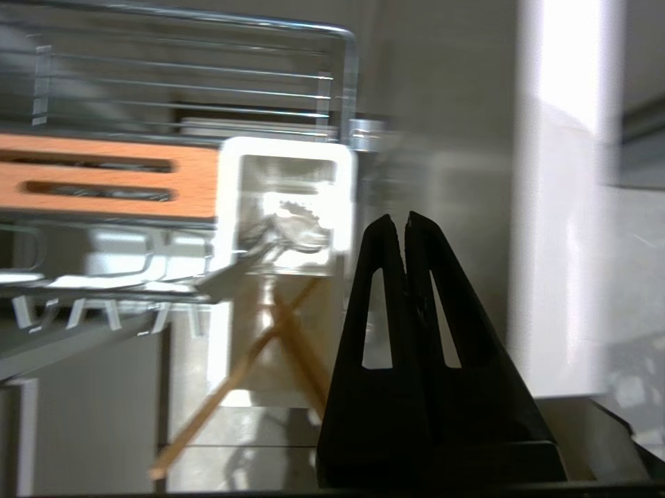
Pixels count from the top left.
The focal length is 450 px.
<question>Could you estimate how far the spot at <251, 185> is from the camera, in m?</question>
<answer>Close to 0.305 meters.</answer>
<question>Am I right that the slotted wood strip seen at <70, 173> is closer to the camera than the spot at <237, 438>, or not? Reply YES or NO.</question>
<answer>YES</answer>
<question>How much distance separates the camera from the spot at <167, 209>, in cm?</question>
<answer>I'd say 29.9 centimeters.</answer>
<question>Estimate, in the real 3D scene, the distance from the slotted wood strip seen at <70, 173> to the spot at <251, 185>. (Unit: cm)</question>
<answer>Best guess: 11.4 centimeters.</answer>
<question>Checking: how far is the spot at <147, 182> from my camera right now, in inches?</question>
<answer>11.8 inches or so.</answer>
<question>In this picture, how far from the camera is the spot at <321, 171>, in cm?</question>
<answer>Somewhere near 30.4 centimeters.</answer>
